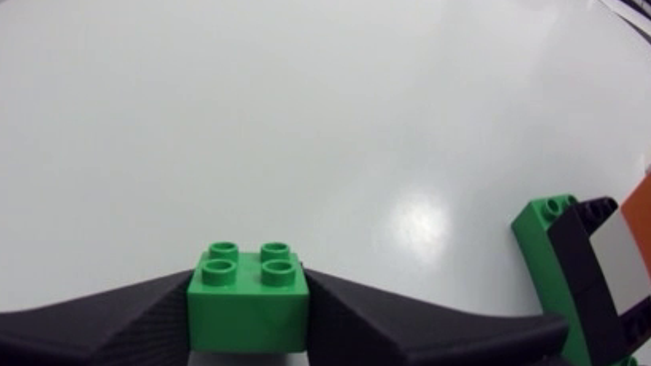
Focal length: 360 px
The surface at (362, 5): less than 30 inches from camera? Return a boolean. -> true
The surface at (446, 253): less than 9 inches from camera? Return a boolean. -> true
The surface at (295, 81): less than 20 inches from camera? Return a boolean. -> true
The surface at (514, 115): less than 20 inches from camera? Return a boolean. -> true
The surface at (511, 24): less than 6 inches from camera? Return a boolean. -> false
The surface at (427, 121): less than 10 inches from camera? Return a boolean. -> true
